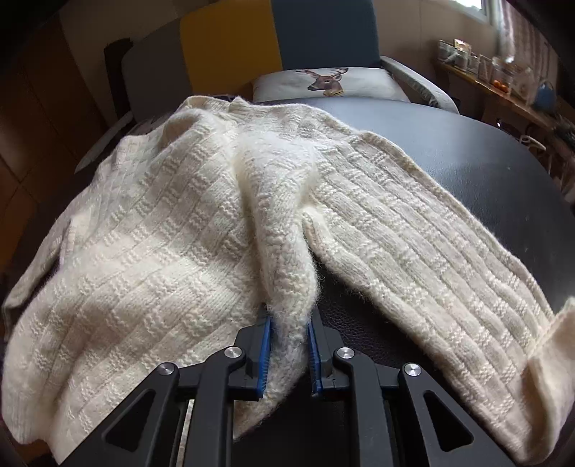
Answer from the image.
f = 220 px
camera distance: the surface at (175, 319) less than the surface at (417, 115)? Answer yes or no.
yes
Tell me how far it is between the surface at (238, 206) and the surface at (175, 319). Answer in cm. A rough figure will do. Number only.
8
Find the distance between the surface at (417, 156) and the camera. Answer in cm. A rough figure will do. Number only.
19
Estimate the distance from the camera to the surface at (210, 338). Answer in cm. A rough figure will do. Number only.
12
